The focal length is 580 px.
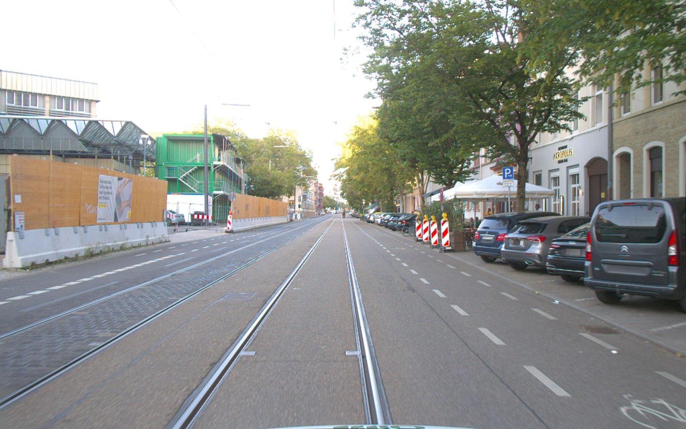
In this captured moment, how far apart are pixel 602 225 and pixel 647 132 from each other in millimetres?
12567

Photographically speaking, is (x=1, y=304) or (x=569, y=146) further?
(x=569, y=146)

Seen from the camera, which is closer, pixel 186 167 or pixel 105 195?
pixel 105 195

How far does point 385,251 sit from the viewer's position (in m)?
23.0

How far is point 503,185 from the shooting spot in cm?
2017

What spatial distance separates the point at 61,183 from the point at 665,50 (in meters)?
17.2

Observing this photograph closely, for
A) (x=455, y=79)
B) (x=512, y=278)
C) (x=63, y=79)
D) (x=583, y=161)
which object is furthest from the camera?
(x=63, y=79)

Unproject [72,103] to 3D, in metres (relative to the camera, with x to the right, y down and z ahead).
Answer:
(-32.67, -12.18, 68.31)

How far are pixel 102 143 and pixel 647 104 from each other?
50637 millimetres

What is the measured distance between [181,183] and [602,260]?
180 feet

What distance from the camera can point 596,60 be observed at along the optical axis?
31.2 feet

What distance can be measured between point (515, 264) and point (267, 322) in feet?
32.0

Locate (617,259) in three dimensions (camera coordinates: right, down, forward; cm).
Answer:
(449, 77, 962)

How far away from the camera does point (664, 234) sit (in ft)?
29.5

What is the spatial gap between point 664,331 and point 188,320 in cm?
665

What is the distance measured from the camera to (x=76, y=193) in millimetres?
19544

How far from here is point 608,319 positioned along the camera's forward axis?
902 centimetres

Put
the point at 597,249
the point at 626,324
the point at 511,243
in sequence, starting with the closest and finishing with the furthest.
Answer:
the point at 626,324 → the point at 597,249 → the point at 511,243

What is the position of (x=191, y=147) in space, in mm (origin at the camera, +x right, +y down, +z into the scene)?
(-16394, -6262, 60107)

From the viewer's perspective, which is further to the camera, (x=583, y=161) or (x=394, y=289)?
(x=583, y=161)

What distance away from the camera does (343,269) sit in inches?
605

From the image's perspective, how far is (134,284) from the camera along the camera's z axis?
41.4ft

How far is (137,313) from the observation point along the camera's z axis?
28.4 feet
